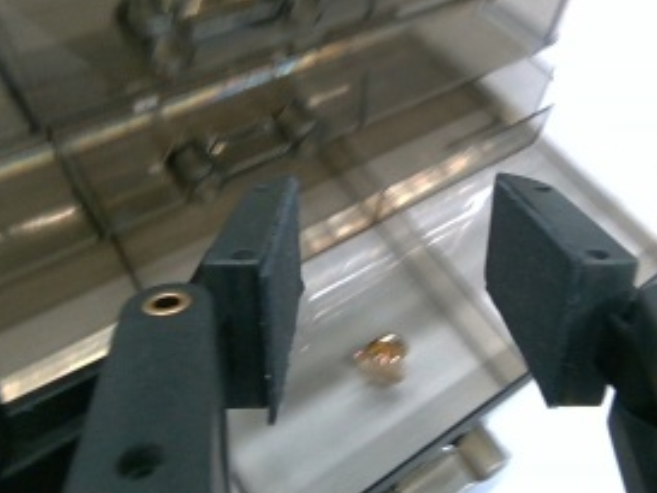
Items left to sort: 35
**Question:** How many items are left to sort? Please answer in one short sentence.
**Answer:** There are 35 items left to sort.

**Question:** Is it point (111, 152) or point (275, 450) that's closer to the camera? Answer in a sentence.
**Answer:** Of the two, point (111, 152) and point (275, 450), the one nearest the camera is point (111, 152).

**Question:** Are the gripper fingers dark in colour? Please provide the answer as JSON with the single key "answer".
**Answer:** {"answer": "yes"}

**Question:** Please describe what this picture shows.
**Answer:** The picture shows two dark gripper fingers on either side of a small, shiny, amber-coloured object, with tinted transparent compartments fitted with handles behind it.

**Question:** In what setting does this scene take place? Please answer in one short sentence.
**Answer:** The scene is a close view of a clear plastic storage unit with a bright white area beside it.

